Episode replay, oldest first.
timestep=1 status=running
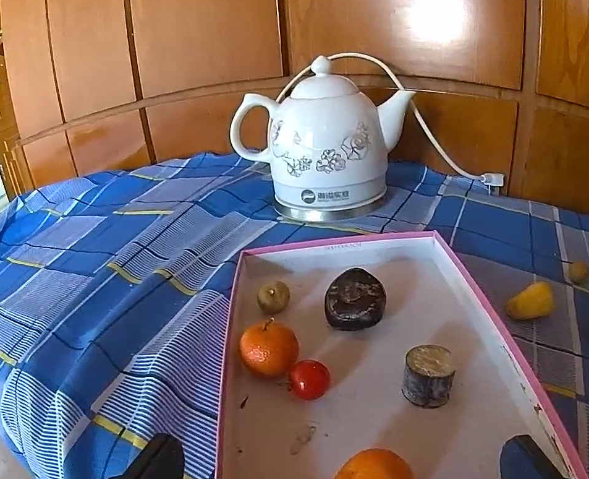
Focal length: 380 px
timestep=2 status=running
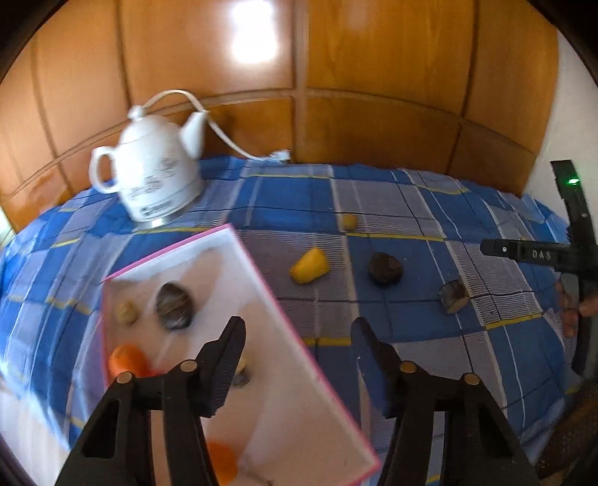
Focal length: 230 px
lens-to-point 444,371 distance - 18.0cm.
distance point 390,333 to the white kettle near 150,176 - 37.2cm.
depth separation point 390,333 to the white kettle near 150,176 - 5.4cm.
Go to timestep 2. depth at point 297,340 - 17.9cm.
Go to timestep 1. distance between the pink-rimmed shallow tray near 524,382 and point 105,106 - 100.7cm.
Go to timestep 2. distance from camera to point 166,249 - 24.9cm.
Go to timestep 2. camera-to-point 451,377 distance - 17.4cm.
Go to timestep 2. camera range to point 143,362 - 16.5cm.
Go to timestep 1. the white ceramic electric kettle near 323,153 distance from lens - 42.4cm.
